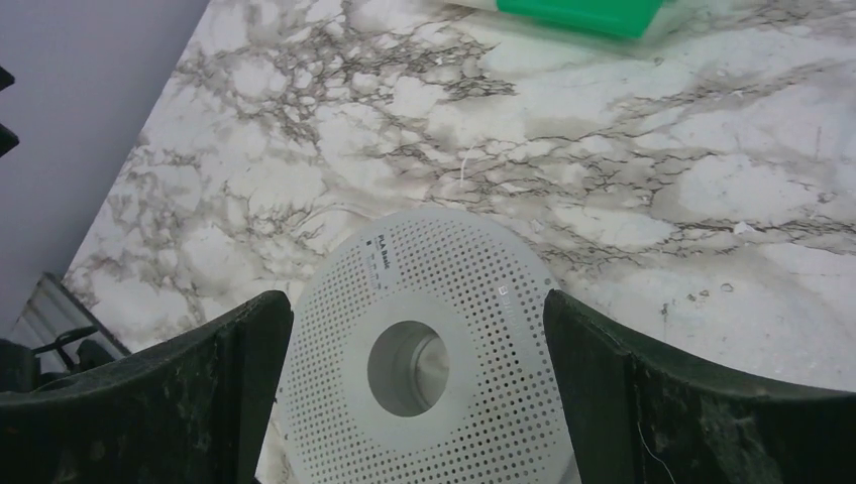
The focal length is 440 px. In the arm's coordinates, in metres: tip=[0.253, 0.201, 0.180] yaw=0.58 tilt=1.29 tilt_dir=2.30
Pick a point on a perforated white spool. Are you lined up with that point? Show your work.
Perforated white spool: at (435, 267)
Where the gripper would land if it went straight down: (506, 343)
Gap right in the picture ≈ -0.041 m
Gap up in the picture ≈ 0.048 m
Picture right, in the arm's axes = (cos(yaw), sin(yaw)) = (cos(0.58), sin(0.58)) = (0.836, 0.548)
Picture up, in the arm's axes = (-sin(yaw), cos(yaw)) = (-0.548, 0.836)
Move = gap right · picture right + gap up · picture up = -0.041 · (0.836, 0.548) + 0.048 · (-0.548, 0.836) = (-0.061, 0.018) m
Goal = tip + move = (0.253, 0.201) + (-0.061, 0.018) = (0.192, 0.219) m
Length of the move = √((-0.061)² + 0.018²) = 0.064 m
Lined up (within 0.02 m)? 0.064 ≥ 0.02, so no
